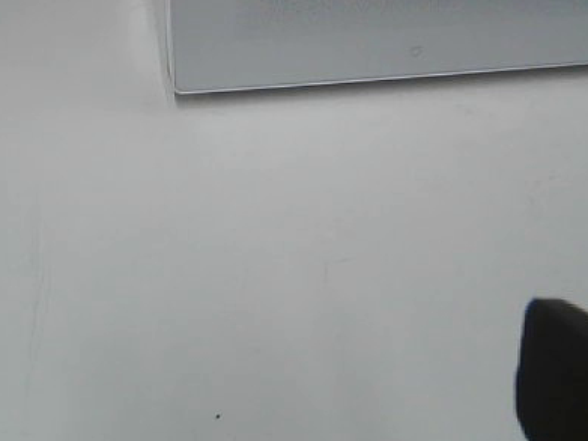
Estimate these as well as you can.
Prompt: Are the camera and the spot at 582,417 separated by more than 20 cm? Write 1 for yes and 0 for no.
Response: 0

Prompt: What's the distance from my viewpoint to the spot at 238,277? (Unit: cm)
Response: 44.7

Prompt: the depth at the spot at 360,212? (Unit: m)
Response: 0.488

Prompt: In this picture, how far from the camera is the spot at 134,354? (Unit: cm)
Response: 40.9

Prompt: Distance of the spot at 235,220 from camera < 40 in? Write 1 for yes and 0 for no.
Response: 1

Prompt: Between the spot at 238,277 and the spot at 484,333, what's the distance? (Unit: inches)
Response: 5.7

